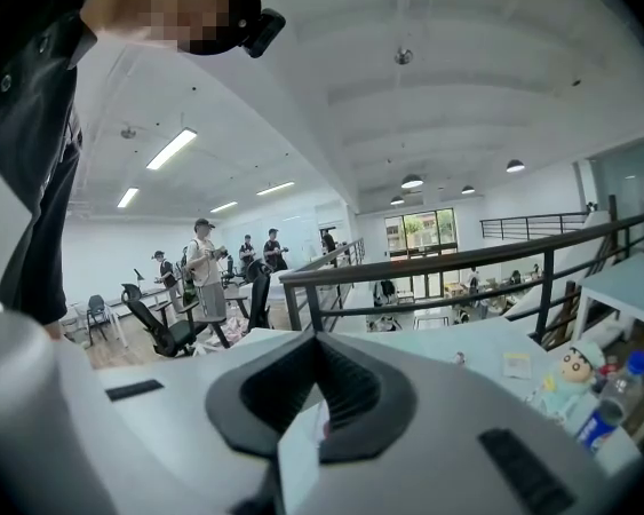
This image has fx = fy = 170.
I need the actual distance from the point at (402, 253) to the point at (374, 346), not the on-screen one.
23.1 feet
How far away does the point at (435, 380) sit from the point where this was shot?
0.2 feet
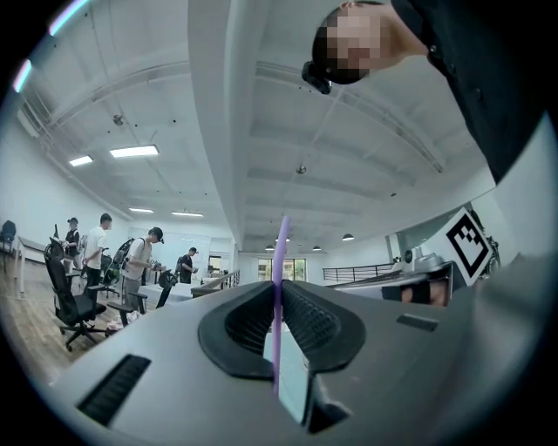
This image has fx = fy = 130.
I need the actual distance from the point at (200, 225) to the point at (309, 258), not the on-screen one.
18.8 feet
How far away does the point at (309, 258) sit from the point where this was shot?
23.4 feet
